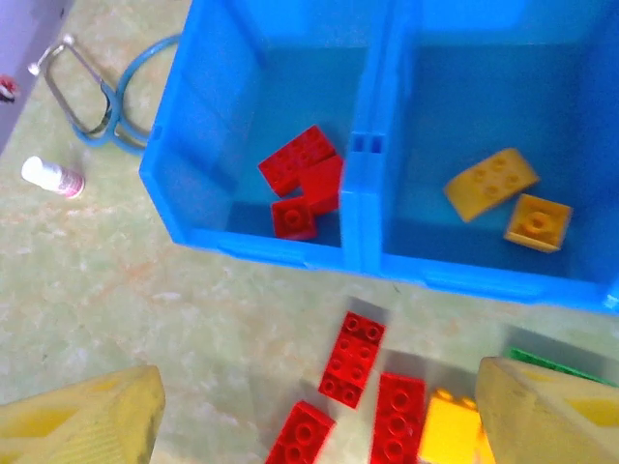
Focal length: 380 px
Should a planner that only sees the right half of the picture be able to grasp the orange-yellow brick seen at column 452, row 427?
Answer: yes
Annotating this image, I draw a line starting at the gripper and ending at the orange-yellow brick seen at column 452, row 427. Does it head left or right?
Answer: right
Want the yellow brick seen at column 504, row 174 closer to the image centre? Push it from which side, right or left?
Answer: right
